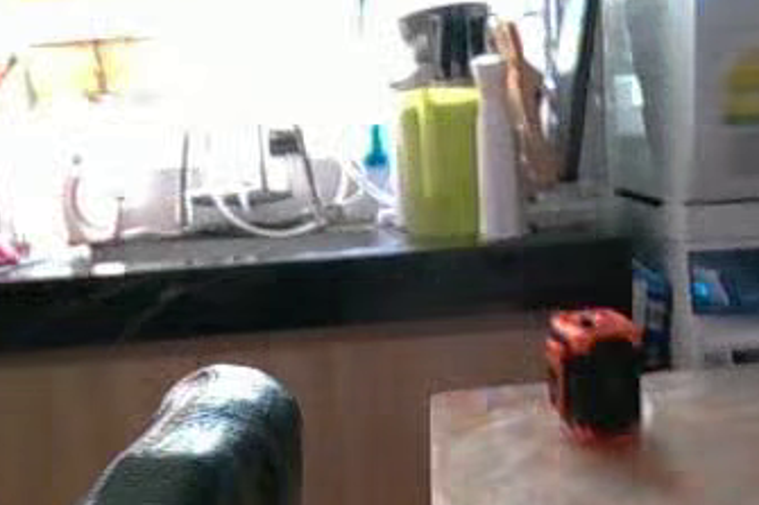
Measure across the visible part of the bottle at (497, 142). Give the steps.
Actual size ≈ 21.8 cm
Endpoints: (494, 55), (502, 238)
Apparent size = √((502 - 494)² + (238 - 55)²) = 183 px
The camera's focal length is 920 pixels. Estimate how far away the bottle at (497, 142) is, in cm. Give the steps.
Depth = focal length × actual size / apparent size = 920 × 21.8 / 183 = 109.6 cm
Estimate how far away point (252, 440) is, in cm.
8.4
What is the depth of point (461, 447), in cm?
69.2
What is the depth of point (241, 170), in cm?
140.3
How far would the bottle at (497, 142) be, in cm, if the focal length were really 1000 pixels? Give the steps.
Depth = focal length × actual size / apparent size = 1000 × 21.8 / 183 = 119.1 cm
